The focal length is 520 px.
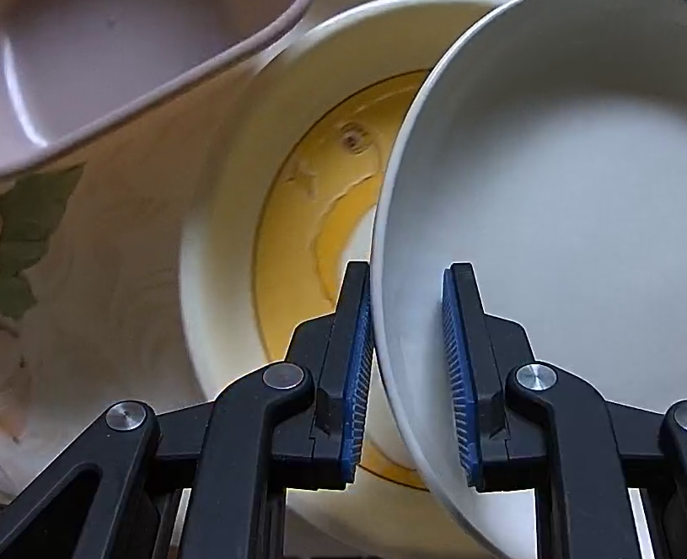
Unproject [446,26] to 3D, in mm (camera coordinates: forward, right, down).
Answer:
(165, 36, -89)

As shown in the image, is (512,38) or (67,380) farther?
(67,380)

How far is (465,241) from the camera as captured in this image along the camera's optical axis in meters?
0.128

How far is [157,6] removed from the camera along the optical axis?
0.177m

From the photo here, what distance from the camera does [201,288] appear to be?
0.139 metres

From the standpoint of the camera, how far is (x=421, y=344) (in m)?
0.117

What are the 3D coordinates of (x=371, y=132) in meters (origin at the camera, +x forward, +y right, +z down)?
(0.177, 0.009, -0.051)

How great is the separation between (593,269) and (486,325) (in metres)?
0.057

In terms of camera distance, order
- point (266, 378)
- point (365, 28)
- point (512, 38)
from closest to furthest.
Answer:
point (266, 378), point (512, 38), point (365, 28)

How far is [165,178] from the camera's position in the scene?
6.81 inches

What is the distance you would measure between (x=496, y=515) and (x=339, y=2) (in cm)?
18.9

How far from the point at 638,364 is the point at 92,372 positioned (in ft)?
0.563

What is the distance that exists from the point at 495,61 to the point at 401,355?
7.9 centimetres

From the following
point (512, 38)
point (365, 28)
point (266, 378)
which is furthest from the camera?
point (365, 28)

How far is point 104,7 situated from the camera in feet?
0.571

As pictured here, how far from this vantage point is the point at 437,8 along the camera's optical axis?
15.8cm

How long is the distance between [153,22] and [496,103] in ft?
0.449

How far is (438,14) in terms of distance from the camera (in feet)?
0.526

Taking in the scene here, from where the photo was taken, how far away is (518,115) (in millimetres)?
131

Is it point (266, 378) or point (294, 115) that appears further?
point (294, 115)

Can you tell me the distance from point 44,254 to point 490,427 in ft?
0.521

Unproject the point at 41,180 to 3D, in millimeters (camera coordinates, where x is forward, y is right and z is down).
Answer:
(168, -113, -29)
